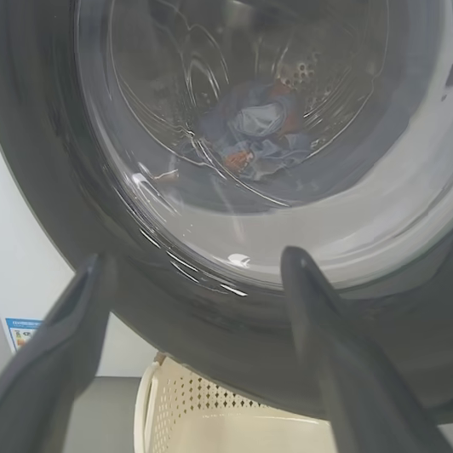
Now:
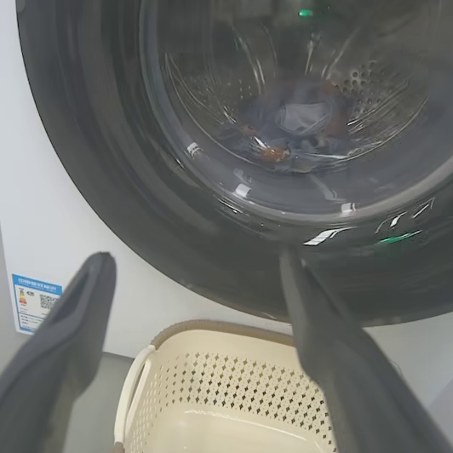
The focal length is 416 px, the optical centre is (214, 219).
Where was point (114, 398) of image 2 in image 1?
[128, 419]
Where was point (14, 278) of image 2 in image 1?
[8, 321]
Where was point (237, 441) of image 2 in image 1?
[253, 437]
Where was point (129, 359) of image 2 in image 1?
[135, 379]
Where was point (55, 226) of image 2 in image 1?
[40, 263]
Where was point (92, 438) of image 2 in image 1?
out of view
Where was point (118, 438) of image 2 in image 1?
out of view
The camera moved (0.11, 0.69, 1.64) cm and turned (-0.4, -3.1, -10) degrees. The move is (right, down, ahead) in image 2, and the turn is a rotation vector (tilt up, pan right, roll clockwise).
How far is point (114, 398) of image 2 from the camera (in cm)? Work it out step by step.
In image 1: (128, 419)
Lens distortion: small
Corrected for the turn = (128, 419) rotated by (0.4, 3.1, 10) degrees = (119, 397)
Parallax in x = 119 - 114 = 5 px, too small to triangulate
Depth by eye ≈ 56.3 cm
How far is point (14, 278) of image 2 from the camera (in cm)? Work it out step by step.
In image 1: (8, 321)
Lens distortion: small
Corrected for the turn = (8, 321) rotated by (0.4, 3.1, 10) degrees = (22, 281)
Parallax in x = 22 - 14 = 8 px, too small to triangulate
Depth by eye ≈ 53.3 cm
